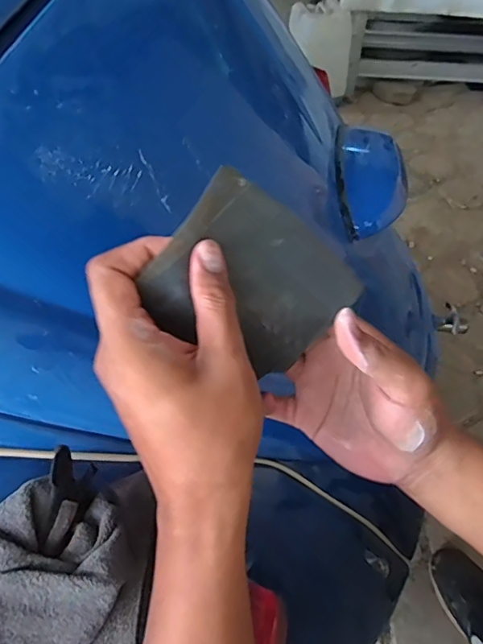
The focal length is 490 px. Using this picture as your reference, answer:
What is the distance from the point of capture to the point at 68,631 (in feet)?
1.068

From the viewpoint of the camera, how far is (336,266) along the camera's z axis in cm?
36.1

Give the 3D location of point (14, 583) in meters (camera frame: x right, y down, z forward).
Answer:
(-0.148, 0.170, 0.319)

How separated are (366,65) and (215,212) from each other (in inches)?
95.95

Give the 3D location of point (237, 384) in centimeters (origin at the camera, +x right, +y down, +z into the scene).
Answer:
(-0.2, 3.5, 27.4)

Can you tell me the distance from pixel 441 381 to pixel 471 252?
0.633 metres

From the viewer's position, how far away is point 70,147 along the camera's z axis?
0.363m

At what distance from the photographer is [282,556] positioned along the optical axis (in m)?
0.535

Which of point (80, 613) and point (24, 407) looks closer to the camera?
point (80, 613)

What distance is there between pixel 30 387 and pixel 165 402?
0.163 m

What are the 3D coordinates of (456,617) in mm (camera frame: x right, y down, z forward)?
(388, 535, 885)

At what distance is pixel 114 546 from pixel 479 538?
0.918 feet

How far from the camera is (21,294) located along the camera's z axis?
35.7 centimetres

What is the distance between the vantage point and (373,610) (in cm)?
62.5

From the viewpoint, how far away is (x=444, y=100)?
2.388m

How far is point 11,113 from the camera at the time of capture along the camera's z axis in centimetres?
33.8

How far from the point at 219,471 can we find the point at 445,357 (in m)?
1.162

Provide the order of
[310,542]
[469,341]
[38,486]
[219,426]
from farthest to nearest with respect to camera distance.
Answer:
[469,341], [310,542], [38,486], [219,426]

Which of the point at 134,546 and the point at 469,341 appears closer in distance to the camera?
the point at 134,546

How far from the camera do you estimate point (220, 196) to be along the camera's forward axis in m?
0.313

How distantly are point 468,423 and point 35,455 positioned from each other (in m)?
1.050

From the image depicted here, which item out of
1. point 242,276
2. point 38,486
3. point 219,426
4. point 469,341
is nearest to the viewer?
point 219,426

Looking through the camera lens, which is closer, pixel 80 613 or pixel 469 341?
pixel 80 613
